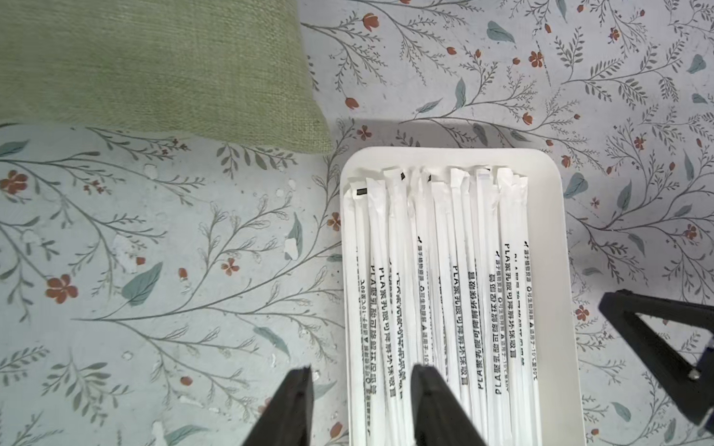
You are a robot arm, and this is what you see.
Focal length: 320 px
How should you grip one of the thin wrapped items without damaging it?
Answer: Gently, with a light pinch
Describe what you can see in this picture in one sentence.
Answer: A white tray of paper-wrapped sticks that look like straws sits on a floral-patterned surface, with green fabric at the upper left, a black object at the right and dark gripper fingertips at the bottom.
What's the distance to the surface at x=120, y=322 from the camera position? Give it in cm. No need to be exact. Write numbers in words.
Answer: Twenty-three centimetres.
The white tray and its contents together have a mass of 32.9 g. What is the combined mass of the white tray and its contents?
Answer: 32.9 g
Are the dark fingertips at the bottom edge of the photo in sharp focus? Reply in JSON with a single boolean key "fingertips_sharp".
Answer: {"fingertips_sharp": false}
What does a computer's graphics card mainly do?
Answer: It renders the images that are shown on the display.
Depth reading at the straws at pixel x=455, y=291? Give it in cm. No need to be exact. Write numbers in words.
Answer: Twenty-six centimetres.
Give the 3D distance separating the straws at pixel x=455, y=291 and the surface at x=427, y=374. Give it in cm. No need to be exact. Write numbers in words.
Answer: Nineteen centimetres.
